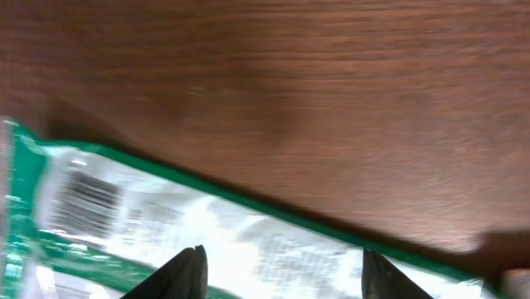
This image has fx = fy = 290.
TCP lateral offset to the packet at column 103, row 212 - 9.4 cm to the left.
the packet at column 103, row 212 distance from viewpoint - 15.5 cm.
